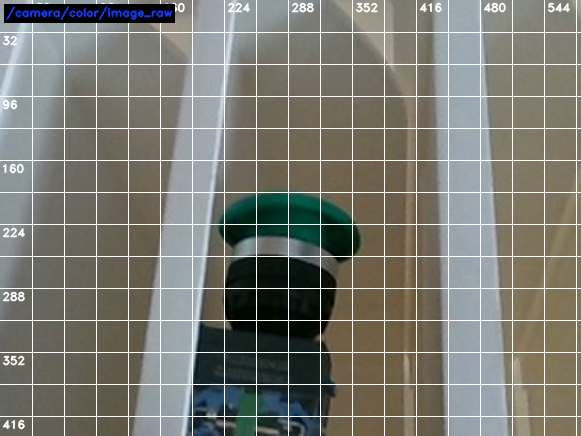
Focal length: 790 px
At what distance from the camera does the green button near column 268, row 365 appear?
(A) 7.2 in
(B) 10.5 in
A
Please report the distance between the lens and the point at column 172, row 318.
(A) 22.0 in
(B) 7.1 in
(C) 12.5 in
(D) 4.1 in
B
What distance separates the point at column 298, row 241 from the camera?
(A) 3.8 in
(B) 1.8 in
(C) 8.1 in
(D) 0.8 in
C
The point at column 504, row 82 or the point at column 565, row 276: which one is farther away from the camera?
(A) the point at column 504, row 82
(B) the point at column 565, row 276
B
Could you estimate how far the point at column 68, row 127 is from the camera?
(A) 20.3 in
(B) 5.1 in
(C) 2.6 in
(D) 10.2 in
D
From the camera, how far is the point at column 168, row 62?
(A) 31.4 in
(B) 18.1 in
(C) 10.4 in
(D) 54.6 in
C
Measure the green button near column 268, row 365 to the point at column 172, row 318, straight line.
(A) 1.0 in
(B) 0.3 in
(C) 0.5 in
A
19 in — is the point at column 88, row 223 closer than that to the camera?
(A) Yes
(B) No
A
